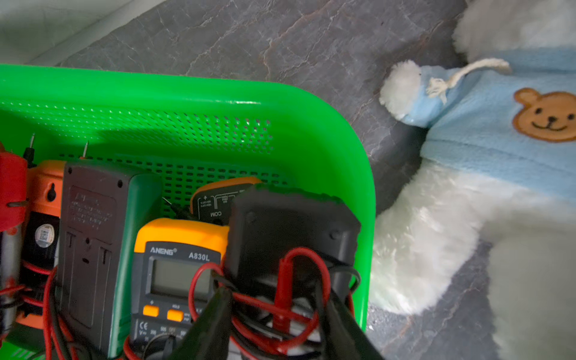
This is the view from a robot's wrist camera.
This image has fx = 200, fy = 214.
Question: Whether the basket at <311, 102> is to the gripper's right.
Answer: Yep

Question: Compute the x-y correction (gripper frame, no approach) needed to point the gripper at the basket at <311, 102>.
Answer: It's 19 millimeters right and 73 millimeters up.

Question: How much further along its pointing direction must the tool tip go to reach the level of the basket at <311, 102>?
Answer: About 63 millimeters.

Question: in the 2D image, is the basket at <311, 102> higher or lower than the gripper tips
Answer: In the 2D image, the basket at <311, 102> appears higher than the gripper tips.

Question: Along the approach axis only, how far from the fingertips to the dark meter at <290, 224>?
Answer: 18 millimeters along the approach axis.

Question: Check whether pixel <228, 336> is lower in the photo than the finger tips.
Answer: Yep.

